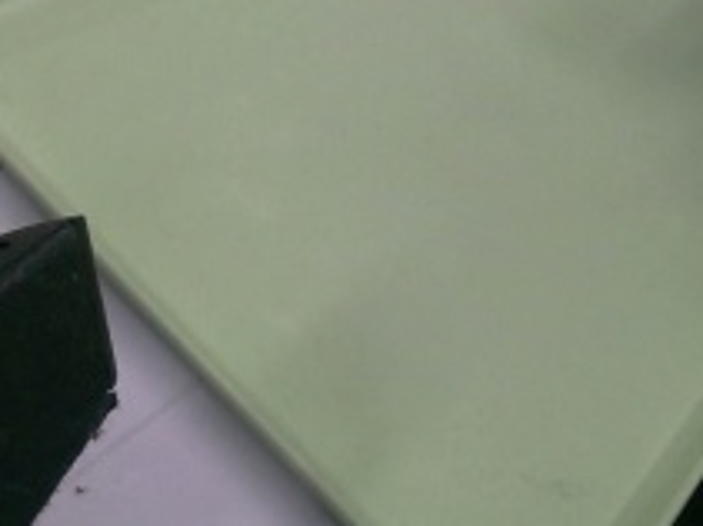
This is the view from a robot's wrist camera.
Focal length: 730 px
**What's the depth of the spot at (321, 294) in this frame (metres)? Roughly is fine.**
0.21 m

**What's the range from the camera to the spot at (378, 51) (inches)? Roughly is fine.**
11 in

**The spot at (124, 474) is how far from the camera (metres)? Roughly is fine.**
0.18 m

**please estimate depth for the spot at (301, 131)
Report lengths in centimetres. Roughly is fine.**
25 cm

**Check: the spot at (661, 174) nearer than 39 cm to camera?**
yes

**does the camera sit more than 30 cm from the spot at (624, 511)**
no

